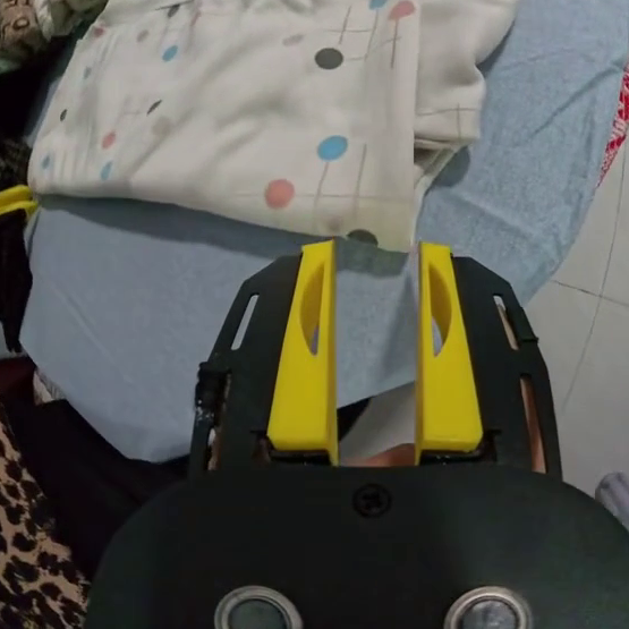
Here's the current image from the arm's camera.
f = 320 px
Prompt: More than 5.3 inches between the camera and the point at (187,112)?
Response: yes

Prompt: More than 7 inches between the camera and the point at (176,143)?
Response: yes

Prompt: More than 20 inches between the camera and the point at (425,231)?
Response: no

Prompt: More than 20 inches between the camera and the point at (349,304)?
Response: no

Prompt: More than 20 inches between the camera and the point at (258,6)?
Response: no

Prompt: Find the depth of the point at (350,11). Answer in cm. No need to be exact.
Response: 18 centimetres

